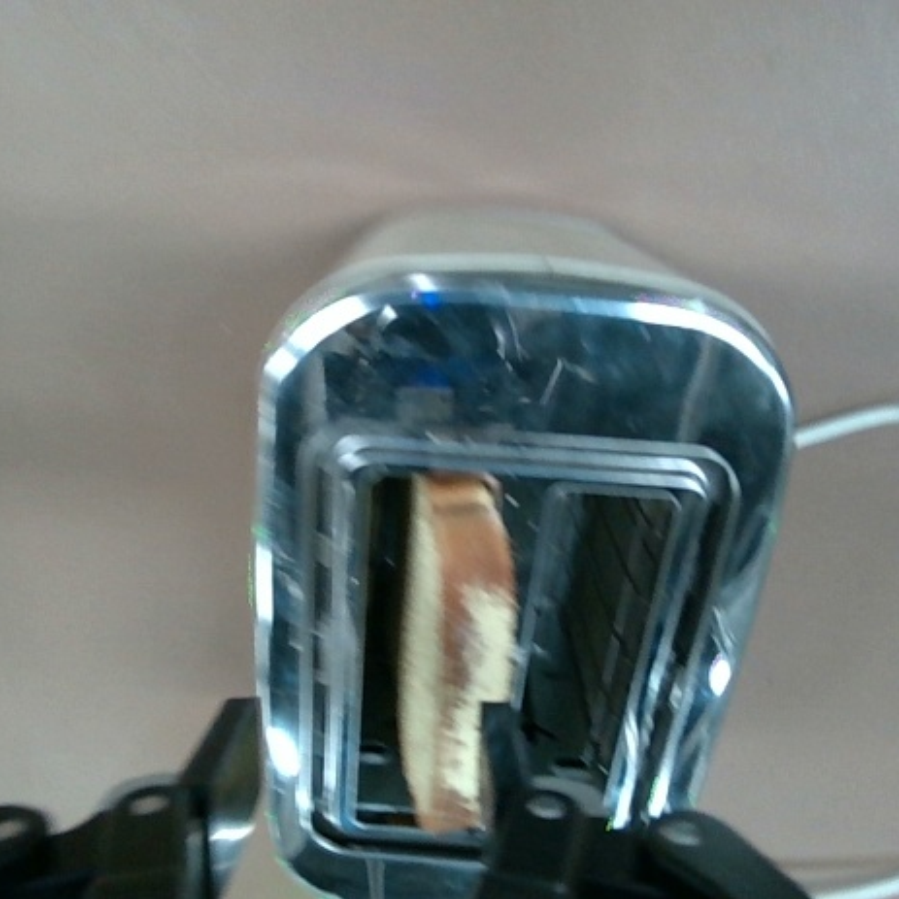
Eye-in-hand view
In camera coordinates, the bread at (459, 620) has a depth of 7.3 inches.
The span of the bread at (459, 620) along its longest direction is 3.9 inches.
